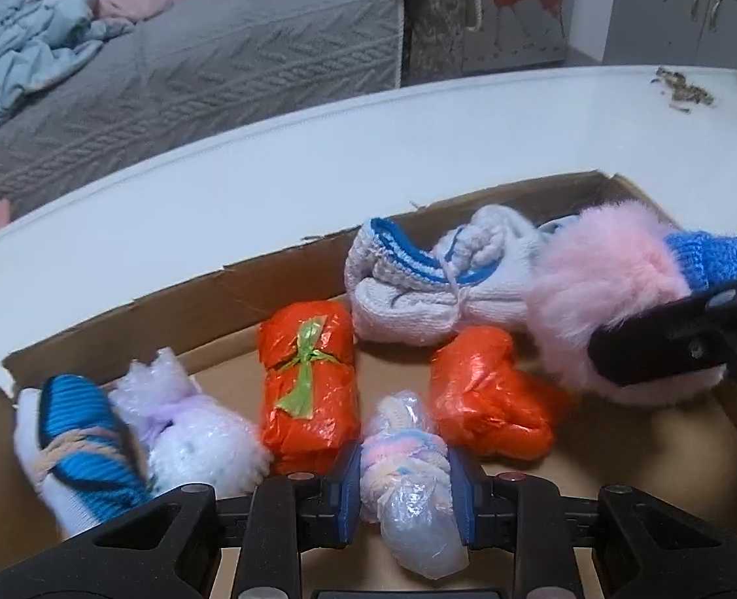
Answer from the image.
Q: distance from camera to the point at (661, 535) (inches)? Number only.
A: 2.7
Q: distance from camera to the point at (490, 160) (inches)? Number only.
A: 12.0
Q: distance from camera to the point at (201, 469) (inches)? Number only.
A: 5.8
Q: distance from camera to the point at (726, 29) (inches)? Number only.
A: 32.7
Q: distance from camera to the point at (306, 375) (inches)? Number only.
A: 6.6
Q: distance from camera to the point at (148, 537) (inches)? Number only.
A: 3.1
